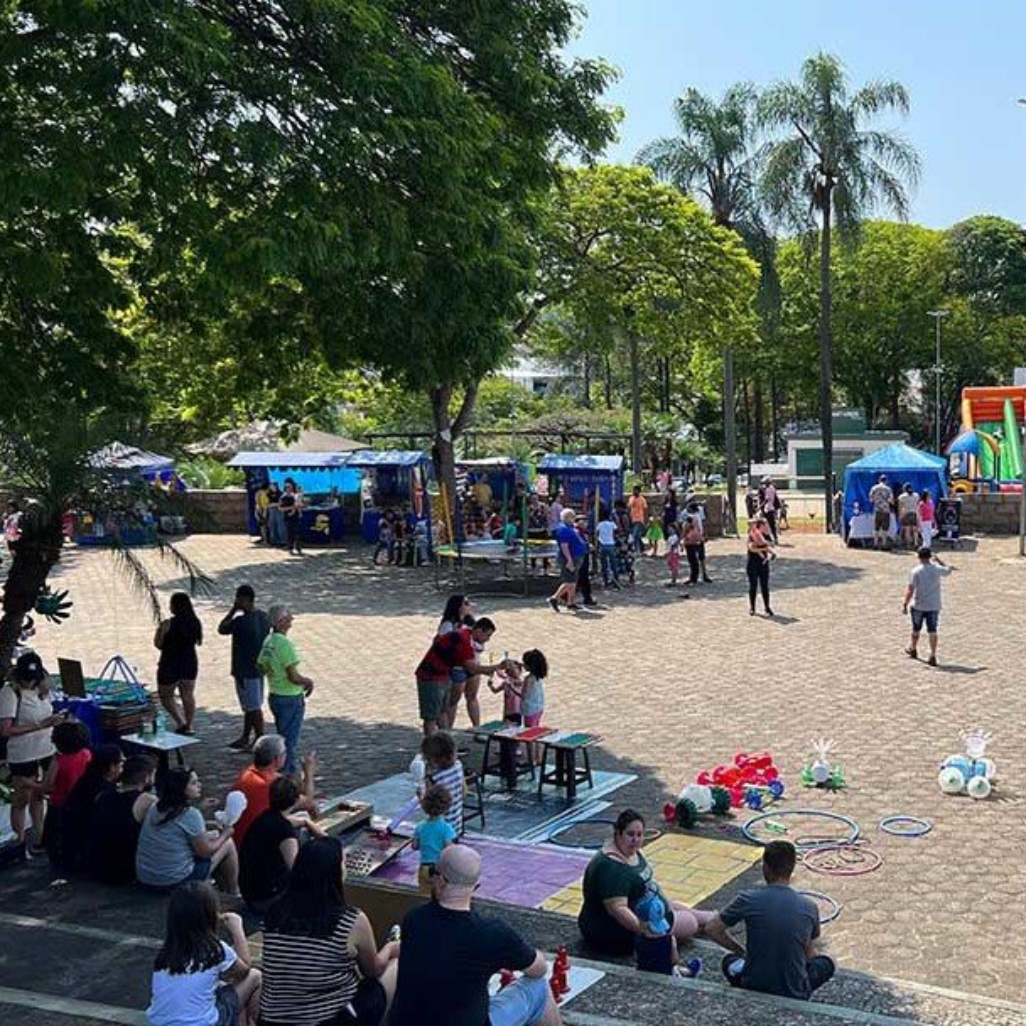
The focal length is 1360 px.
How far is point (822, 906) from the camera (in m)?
8.734
